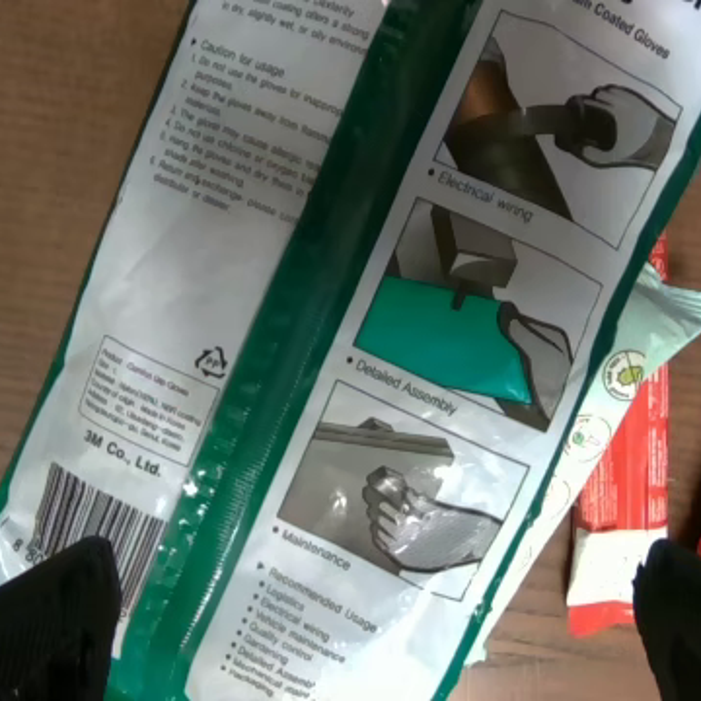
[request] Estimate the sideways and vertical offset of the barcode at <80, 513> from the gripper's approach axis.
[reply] 0.074 m to the left, 0.035 m down.
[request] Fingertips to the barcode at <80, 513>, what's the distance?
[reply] 0.099 m.
